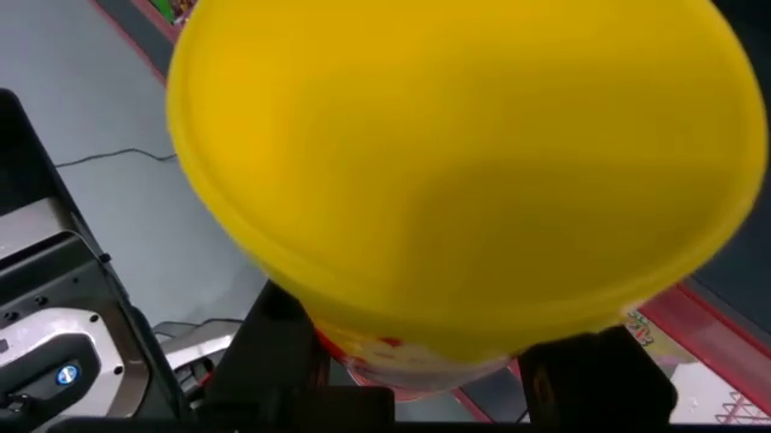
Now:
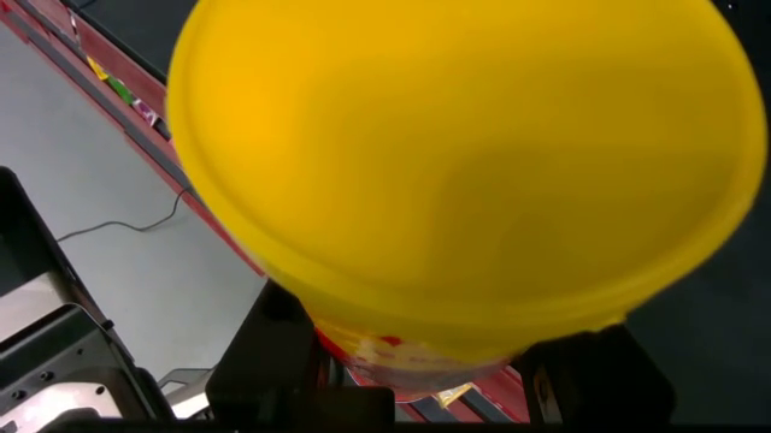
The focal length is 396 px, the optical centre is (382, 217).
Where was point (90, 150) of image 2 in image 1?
[116, 79]
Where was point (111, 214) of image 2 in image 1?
[133, 142]
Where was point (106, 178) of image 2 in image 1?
[130, 107]
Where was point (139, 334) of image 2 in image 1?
[154, 256]
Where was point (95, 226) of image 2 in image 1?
[117, 152]
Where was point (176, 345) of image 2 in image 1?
[190, 269]
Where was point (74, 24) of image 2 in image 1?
out of view
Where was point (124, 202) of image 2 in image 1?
[147, 131]
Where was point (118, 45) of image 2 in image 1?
out of view
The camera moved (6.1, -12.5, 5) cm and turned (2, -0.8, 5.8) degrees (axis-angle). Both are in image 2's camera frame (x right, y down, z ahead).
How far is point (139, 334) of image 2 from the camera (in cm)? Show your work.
Match in image 1: (154, 256)
Lens distortion: small
Without the rotation = (154, 256) rotated by (-2, 0.8, -5.8) degrees = (166, 292)
Parallax in y = 292 - 334 = -42 px
Pixels from centre = 292 - 217 = 75 px
Depth = (focal length * move down - pixels from centre * move ahead) / parallax = (396 * (-12.5) - 75 * 5) / (-42) = (-4950 - 375) / (-42) = -5325 / (-42) = 126.8 cm
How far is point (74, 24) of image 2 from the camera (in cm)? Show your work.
Match in image 1: out of view, so can't triangulate
Depth by eye ≈ 49.7 cm
